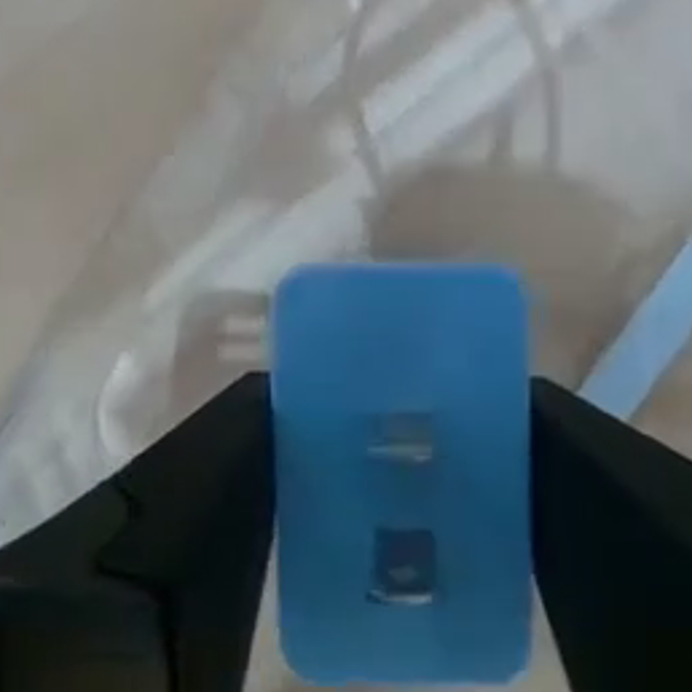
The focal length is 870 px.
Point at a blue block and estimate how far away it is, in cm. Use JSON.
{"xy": [400, 336], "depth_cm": 8.9}
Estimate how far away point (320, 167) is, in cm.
15.0
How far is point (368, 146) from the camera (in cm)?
14.9
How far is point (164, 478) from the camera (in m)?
0.07
